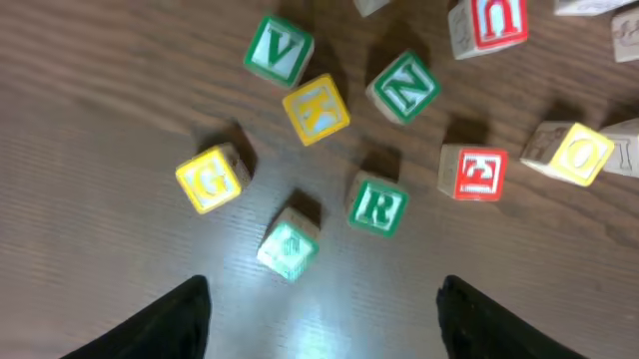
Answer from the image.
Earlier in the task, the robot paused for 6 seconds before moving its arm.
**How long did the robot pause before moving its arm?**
The robot paused for 6 seconds.

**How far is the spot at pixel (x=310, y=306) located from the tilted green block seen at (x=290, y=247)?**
6.7 cm

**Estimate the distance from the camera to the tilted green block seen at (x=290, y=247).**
20.0 cm

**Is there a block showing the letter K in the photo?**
Yes, there is.

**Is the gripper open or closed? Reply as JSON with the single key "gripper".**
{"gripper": "open"}

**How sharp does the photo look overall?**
Somewhat blurry

